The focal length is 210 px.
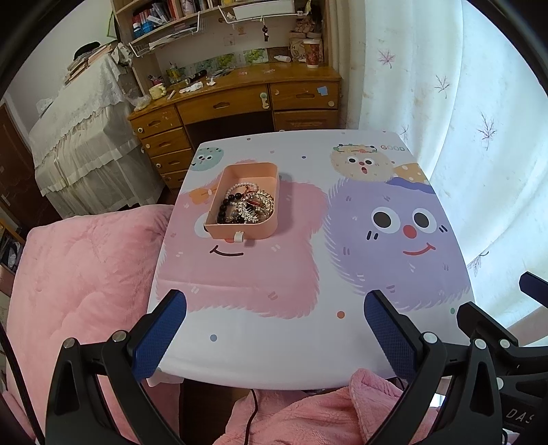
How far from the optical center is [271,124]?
1017 millimetres

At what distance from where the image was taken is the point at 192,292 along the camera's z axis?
0.362 meters

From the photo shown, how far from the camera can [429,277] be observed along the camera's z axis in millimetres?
313

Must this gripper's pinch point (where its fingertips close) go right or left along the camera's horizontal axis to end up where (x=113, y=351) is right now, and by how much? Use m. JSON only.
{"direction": "left", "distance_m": 0.060}

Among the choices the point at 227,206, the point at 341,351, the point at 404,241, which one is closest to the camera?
the point at 341,351

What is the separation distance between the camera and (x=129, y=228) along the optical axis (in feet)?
2.100

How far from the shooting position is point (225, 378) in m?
0.274

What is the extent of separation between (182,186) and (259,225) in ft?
0.973

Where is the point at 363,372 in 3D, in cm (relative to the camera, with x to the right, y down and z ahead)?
(10.7, 16.8, 19.4)

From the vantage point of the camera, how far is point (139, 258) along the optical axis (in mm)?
595

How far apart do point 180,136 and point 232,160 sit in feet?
2.393

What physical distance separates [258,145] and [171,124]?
741 millimetres

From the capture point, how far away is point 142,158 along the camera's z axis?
1.173m

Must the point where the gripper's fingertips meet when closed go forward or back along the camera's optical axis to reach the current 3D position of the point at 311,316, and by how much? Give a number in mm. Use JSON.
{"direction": "forward", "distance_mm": 186}

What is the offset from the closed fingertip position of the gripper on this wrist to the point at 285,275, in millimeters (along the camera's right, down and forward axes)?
(21, 40, 230)

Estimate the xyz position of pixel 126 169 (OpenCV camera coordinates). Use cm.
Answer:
(-94.8, -40.8, 108.0)

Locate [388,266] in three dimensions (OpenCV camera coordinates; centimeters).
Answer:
(21.1, 6.2, 34.1)

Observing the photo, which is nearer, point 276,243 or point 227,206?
point 276,243

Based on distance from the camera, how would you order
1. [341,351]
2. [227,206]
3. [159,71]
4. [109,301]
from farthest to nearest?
[159,71] > [109,301] > [227,206] > [341,351]

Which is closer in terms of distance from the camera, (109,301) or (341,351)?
(341,351)

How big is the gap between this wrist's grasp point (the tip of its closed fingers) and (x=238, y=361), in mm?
240

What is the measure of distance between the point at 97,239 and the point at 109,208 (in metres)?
0.967

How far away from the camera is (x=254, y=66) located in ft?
3.285

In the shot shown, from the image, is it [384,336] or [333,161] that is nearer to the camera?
[384,336]

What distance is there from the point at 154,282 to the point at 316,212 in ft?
1.208

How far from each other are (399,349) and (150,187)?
1.604 m

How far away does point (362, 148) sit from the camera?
20.74 inches
